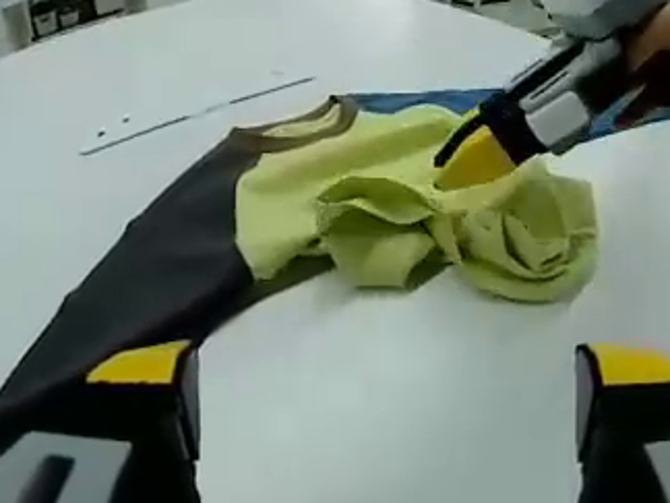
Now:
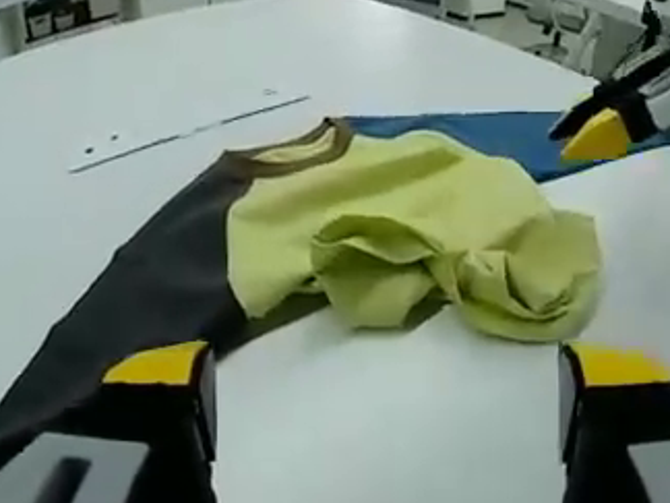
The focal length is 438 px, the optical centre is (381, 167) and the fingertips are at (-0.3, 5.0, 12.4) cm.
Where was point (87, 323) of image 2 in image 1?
[100, 292]
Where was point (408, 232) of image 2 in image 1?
[408, 193]
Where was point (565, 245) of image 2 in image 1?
[562, 207]
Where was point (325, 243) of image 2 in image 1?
[329, 203]
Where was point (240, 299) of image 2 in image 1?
[249, 262]
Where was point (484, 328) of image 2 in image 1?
[485, 287]
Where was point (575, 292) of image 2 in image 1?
[574, 253]
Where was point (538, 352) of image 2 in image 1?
[538, 313]
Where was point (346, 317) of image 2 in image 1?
[350, 277]
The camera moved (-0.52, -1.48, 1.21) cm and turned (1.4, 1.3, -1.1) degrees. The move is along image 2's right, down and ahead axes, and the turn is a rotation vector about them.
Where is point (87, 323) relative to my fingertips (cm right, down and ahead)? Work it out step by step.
In image 1: (100, 292)
Lens distortion: too large to triangulate
Estimated depth ≈ 22.1 cm
Right of the camera ≈ -18.9 cm
Down from the camera ≈ 10.1 cm
From the fingertips = (right, down, depth) - fingertips = (-18.9, 10.1, 22.1) - (-0.3, 5.0, 12.4) = (-18.6, 5.1, 9.7) cm
Would closing now pinch that exact spot? no
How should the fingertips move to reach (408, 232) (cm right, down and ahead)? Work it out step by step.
In image 1: (408, 193)
Lens distortion: small
With the camera's turn undone = (408, 193) rotated by (-1.4, -1.3, 1.1) degrees = (397, 204)
Shift in y = 204 - 232 = -28 px
Pixels from centre = 204 - 167 = 37 px
Depth = (focal length * move down - pixels from centre * move ahead) / shift = (438 * (-1.48) - 37 * 1.21) / (-28) = (-648.24 - 44.77) / (-28) = -693.01 / (-28) = 24.8 cm
Right of the camera = (x - centre x) * depth / focal length = (408 - 381) * 24.8 / 438 = 1.5 cm
Down from the camera = (y - centre y) * depth / focal length = (232 - 167) * 24.8 / 438 = 3.7 cm
From the fingertips = (right, down, depth) - fingertips = (1.5, 3.7, 24.8) - (-0.3, 5.0, 12.4) = (1.8, -1.3, 12.4) cm
Would closing now pinch that exact spot? no
